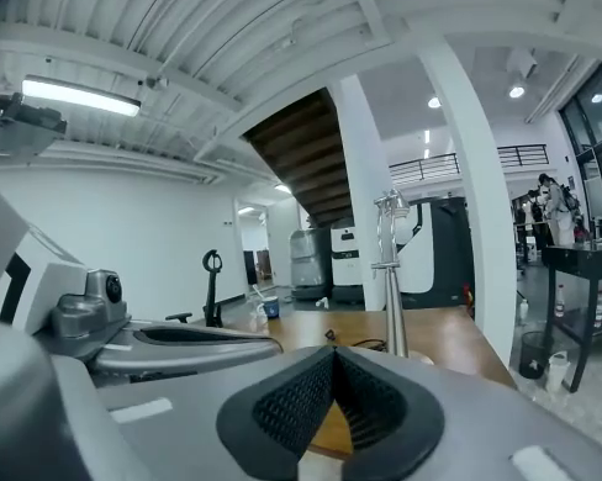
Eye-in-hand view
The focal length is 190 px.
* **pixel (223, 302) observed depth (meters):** 3.09
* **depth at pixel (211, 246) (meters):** 3.12
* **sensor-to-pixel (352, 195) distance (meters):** 1.39
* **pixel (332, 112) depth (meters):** 1.82
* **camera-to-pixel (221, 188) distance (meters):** 3.37
